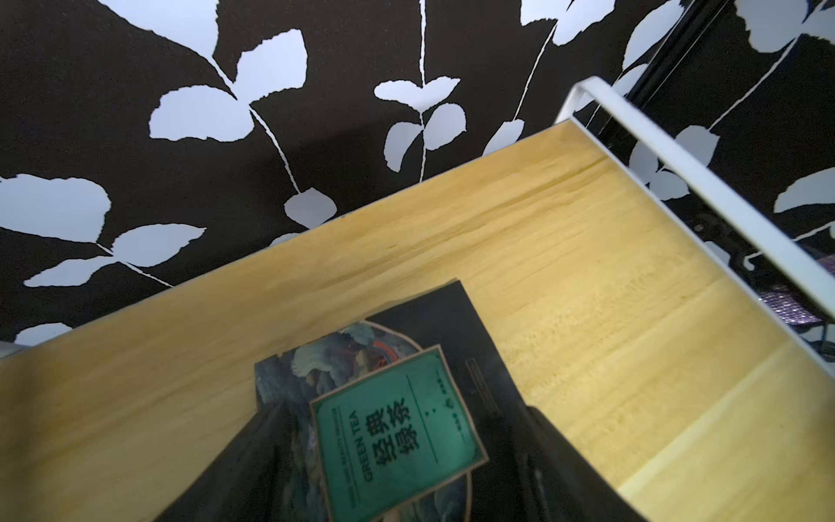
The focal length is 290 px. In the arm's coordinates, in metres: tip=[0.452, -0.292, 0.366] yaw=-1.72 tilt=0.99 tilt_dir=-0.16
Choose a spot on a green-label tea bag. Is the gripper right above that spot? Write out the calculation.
Green-label tea bag: at (395, 430)
Spot straight below the gripper: (410, 419)
Gap right in the image ≈ -0.005 m
Gap up in the image ≈ -0.003 m
Image right, in the arm's axes = (cos(yaw), sin(yaw)) = (cos(-1.72), sin(-1.72)) = (-0.149, -0.989)
Image up, in the arm's axes = (-sin(yaw), cos(yaw)) = (0.989, -0.149)
Move = gap right × image right + gap up × image up = -0.005 × (-0.149, -0.989) + (-0.003) × (0.989, -0.149) = (-0.002, 0.005) m
Target = tip + move = (0.452, -0.292) + (-0.002, 0.005) = (0.450, -0.287) m
Distance to move = √((-0.002)² + 0.005²) = 0.005 m
Lined up (within 0.02 m)? 0.005 < 0.02, so yes
